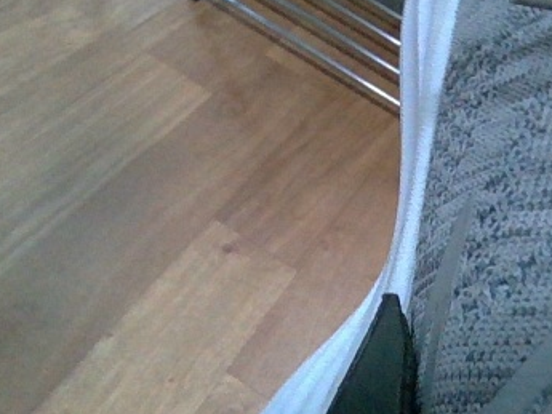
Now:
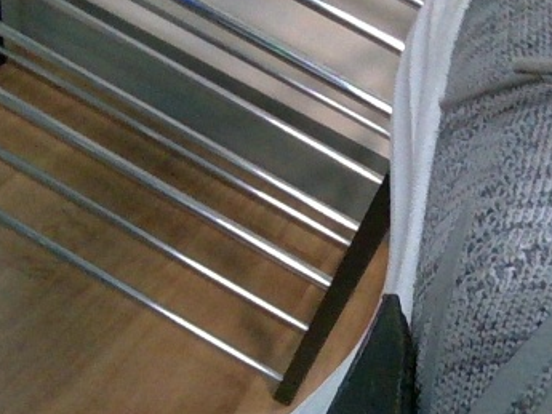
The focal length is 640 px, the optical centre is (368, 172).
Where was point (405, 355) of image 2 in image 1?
on the gripper
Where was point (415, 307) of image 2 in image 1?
on the gripper
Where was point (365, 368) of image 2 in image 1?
on the gripper
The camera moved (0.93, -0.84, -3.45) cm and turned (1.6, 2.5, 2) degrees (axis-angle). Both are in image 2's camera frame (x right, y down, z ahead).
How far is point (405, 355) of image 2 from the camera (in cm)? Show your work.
Match in image 1: it moves with the camera, so can't triangulate
Estimated depth ≈ 8.2 cm
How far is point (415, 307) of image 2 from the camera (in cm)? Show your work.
Match in image 1: it moves with the camera, so can't triangulate
Estimated depth ≈ 9.1 cm
